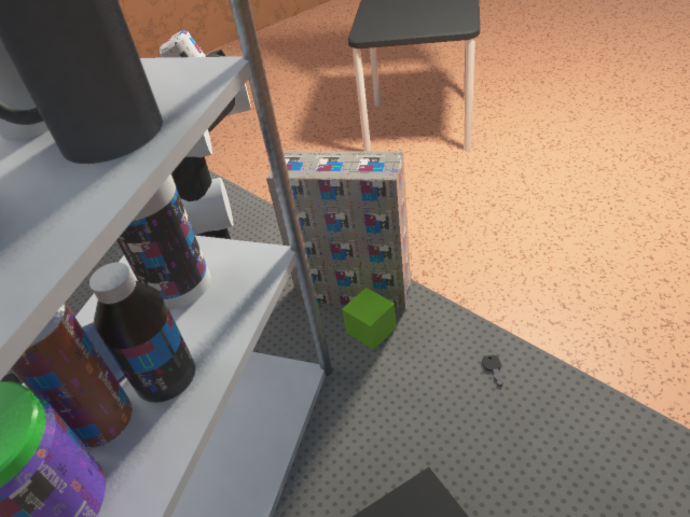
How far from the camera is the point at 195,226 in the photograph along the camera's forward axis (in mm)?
769

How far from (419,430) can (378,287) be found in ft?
0.657

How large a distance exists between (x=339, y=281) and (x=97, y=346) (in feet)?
1.165

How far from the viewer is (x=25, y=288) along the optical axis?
0.916 ft

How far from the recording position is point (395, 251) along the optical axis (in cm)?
72.9

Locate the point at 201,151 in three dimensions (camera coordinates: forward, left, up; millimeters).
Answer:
(727, 186, 139)

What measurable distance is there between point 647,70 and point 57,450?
2692 mm

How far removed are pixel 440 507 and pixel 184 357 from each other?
11.46 inches

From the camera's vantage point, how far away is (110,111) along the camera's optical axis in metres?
0.343

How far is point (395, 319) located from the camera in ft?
2.526

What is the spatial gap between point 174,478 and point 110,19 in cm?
31.9

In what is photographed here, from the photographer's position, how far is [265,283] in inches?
22.00

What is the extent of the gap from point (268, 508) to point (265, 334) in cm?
25.4

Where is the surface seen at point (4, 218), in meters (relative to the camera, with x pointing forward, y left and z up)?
(0.328, 0.204, 0.024)

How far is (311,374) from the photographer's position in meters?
0.727

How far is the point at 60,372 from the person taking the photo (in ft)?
1.248

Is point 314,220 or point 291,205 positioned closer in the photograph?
point 291,205

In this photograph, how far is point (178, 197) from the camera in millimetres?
502

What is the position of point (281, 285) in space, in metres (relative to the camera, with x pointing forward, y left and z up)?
(0.564, 0.063, -0.027)
